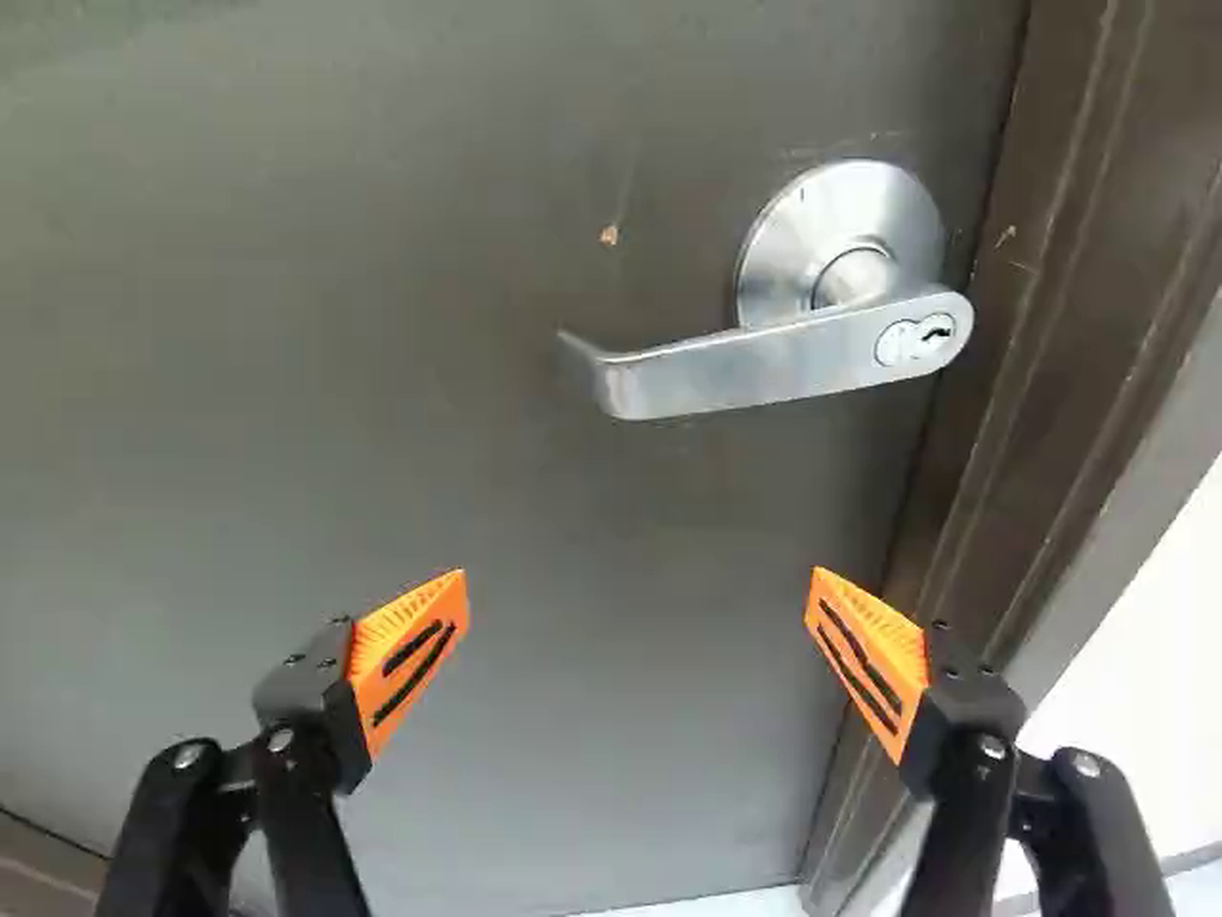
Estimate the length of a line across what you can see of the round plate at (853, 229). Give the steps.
Physical size ~ 7.8 cm
Endpoints: (739, 263), (935, 205)
Size in the image = sqrt((935 - 739)**2 + (263 - 205)**2) = 204 px
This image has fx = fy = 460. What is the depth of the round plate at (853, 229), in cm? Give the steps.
Distance from the camera = focal length * physical size / size in the image = 460 * 7.8 / 204 = 17.6 cm
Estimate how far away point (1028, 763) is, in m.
0.105
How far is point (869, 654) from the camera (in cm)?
13.7
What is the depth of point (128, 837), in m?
0.082
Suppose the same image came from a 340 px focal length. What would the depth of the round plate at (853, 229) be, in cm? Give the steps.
Distance from the camera = focal length * physical size / size in the image = 340 * 7.8 / 204 = 13.0 cm
